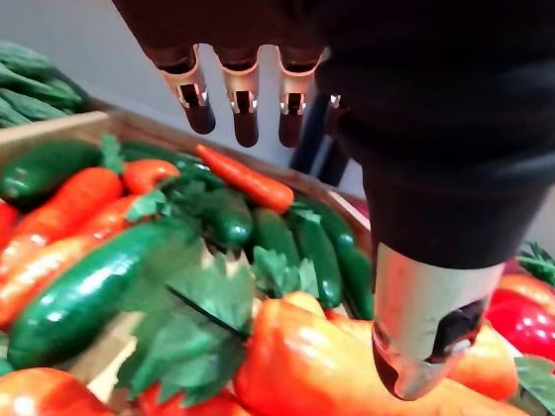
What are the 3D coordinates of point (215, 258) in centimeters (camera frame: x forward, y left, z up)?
(19.7, 4.1, -3.3)

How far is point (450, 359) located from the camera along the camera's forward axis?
76 mm

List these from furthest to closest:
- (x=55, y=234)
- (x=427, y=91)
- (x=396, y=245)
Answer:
(x=55, y=234) > (x=396, y=245) > (x=427, y=91)

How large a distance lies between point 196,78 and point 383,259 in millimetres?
121

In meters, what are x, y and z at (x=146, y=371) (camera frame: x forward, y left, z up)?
(0.134, 0.059, -0.074)

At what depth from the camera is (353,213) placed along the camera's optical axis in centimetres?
38.5

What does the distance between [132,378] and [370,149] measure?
143 millimetres

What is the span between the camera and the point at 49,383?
110 millimetres

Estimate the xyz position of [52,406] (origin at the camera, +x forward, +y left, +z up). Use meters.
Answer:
(0.104, 0.080, -0.071)

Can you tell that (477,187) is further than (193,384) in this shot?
No

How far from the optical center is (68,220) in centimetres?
21.7

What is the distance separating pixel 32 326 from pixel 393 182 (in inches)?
6.56

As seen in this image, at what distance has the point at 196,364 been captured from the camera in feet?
0.46

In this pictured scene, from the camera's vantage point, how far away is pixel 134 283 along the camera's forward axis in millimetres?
162

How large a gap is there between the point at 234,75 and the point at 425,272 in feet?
0.43

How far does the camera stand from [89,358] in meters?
0.14

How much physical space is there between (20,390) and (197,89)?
14.2 centimetres

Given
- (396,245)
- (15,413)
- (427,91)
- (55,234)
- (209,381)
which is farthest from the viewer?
(55,234)

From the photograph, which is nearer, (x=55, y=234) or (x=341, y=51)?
(x=341, y=51)

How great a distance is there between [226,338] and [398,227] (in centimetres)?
11.6

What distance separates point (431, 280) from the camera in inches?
2.65

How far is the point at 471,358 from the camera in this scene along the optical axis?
0.572 feet

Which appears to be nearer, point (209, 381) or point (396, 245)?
point (396, 245)
